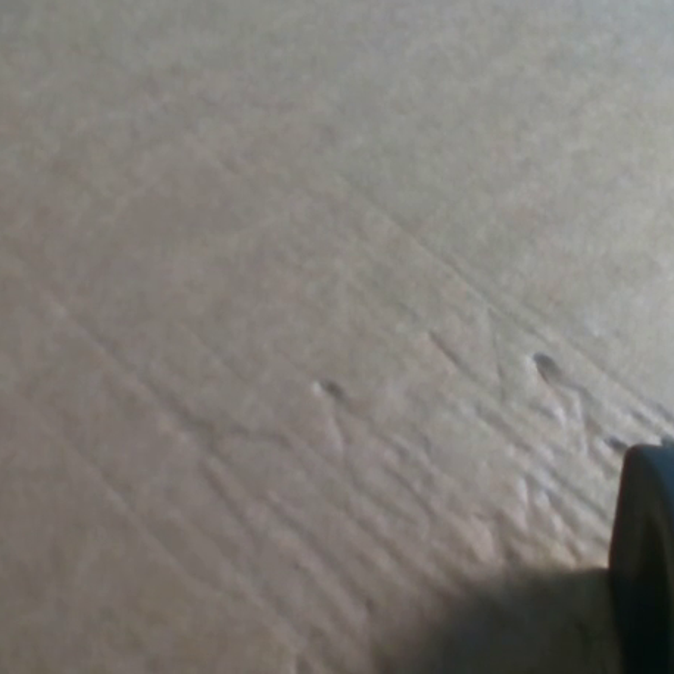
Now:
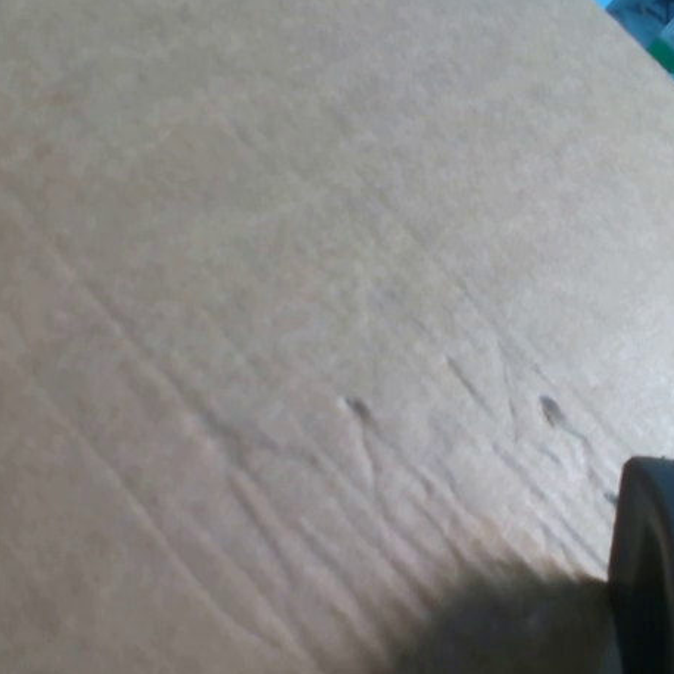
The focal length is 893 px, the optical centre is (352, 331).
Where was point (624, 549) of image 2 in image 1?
on the gripper
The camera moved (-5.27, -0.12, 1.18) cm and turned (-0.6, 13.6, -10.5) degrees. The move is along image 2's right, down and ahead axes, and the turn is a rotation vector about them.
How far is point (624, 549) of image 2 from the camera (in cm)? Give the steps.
Match in image 1: it moves with the camera, so can't triangulate
Depth: about 11.2 cm
